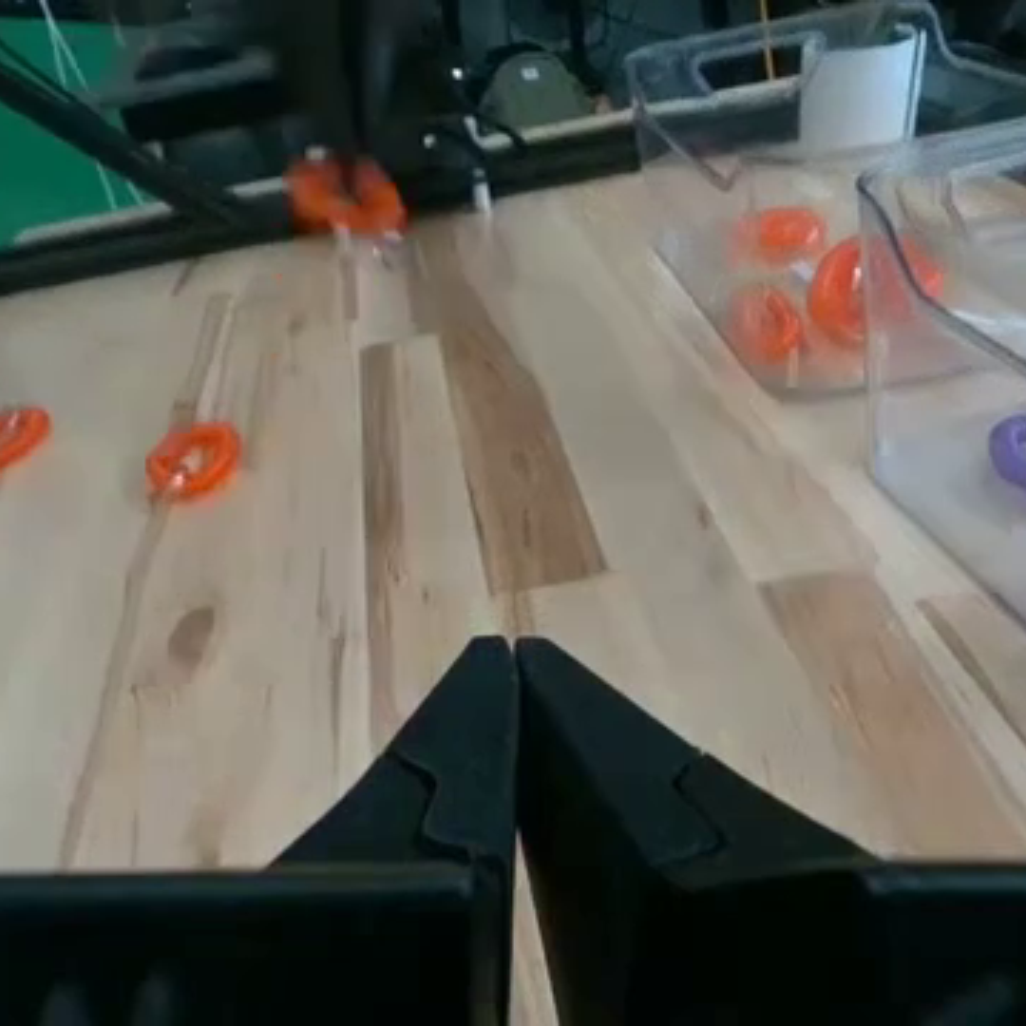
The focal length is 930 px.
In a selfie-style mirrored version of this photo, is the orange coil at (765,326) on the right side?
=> no
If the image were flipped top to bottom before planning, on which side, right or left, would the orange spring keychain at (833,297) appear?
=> right
